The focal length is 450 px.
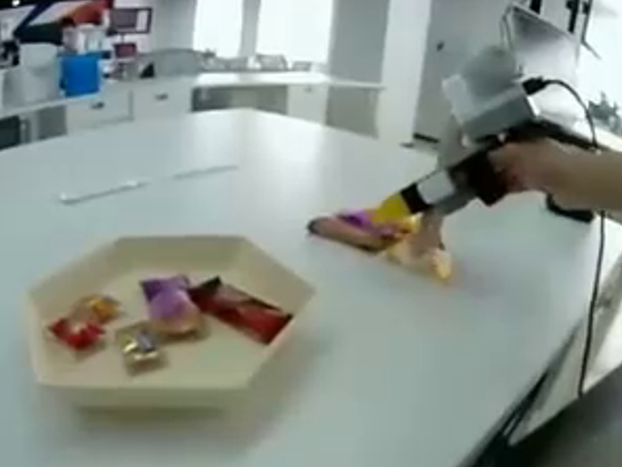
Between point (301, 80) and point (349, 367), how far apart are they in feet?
10.445

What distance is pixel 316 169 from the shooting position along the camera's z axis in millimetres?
745

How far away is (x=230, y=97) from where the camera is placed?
11.479 feet

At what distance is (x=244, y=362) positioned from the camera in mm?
273

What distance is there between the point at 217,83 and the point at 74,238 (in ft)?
8.643

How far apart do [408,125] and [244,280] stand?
189.60 inches

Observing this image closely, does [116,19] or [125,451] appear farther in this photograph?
[116,19]

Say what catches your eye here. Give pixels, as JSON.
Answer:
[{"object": "beige hexagonal tray", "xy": [160, 383]}]

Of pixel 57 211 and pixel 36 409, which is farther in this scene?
pixel 57 211

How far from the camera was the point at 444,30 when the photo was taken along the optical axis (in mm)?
4878

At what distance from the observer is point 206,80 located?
2.939m

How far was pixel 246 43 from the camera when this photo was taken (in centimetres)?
661.9

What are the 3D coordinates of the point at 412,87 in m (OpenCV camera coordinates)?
(1.094, -1.649, 4.671)

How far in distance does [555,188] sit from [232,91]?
3437 mm

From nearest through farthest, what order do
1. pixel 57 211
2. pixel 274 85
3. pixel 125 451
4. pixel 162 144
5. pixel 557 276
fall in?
pixel 125 451 → pixel 557 276 → pixel 57 211 → pixel 162 144 → pixel 274 85

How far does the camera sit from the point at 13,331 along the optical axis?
0.290 m

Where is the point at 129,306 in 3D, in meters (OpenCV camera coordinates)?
(-0.142, 0.052, 0.323)

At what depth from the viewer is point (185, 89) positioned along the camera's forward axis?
2.561 m
